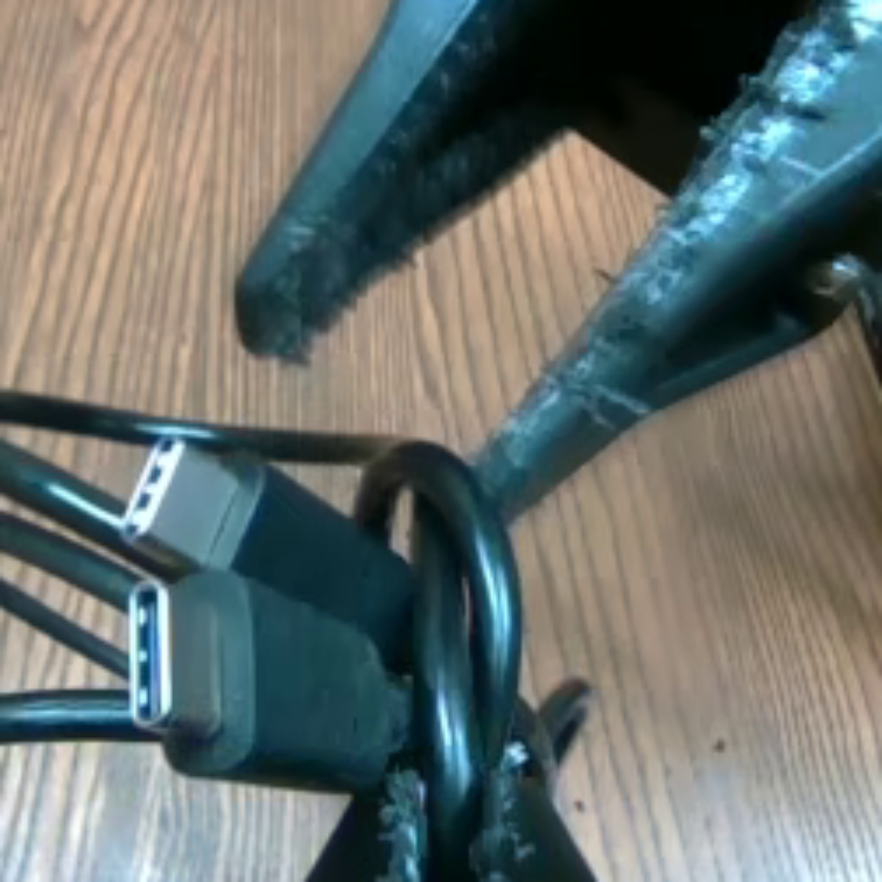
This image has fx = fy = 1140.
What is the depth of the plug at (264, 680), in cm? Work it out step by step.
Actual size ≈ 1.6 cm
Edge pixels: (252, 783), (276, 591)
Apparent size = sqrt((276 - 252)^2 + (783 - 591)^2) = 193 px
Distance from the camera = focal length * actual size / apparent size = 1140 * 1.6 / 193 = 9.5 cm
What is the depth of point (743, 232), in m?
0.115
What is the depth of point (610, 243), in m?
0.525
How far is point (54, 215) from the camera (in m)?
0.494
